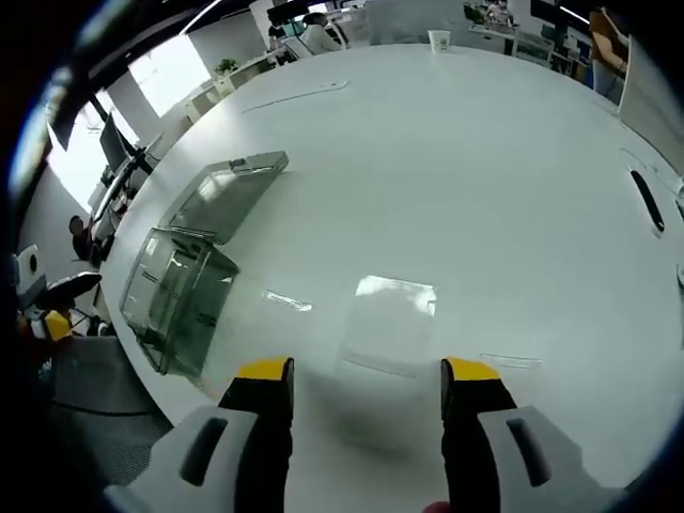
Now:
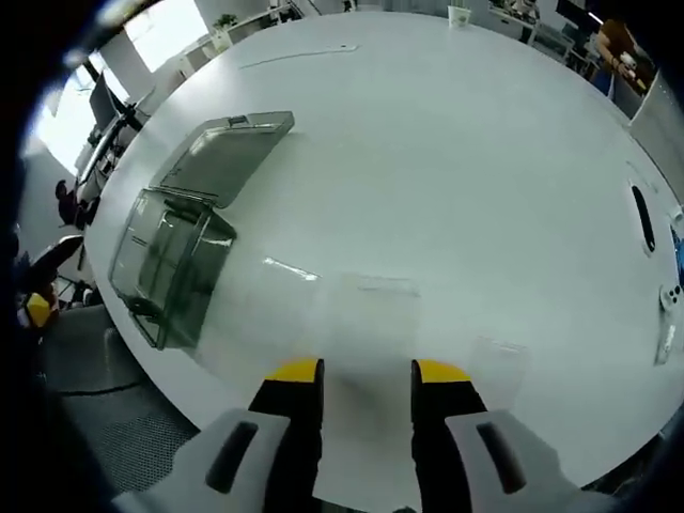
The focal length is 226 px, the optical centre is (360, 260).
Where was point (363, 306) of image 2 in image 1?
[358, 331]
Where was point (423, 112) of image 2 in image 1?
[410, 136]
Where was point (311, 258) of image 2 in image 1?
[306, 287]
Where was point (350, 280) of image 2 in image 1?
[344, 306]
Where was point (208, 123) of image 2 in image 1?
[211, 167]
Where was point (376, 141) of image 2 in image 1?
[365, 170]
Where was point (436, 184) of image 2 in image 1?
[426, 203]
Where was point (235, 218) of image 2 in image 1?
[236, 253]
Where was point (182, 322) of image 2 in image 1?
[187, 351]
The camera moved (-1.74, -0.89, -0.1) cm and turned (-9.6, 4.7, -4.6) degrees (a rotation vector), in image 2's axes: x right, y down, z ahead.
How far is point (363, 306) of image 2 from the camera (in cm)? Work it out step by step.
Same point in image 1: (358, 331)
Lens distortion: small
Corrected for the turn = (358, 331) rotated by (9.6, -4.7, 4.6) degrees = (336, 290)
Parallax in x = 336 - 363 = -27 px
Pixels from centre = 336 - 360 = -24 px
Depth = (focal length * move right - pixels from centre * move ahead) / parallax = (226 * (-1.74) - (-24) * (-0.1)) / (-27) = (-393.24 - 2.4) / (-27) = -395.64 / (-27) = 14.7 cm
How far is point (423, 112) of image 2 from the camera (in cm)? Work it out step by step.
Same point in image 1: (410, 136)
Lens distortion: too large to triangulate
Depth by eye: about 19.6 cm
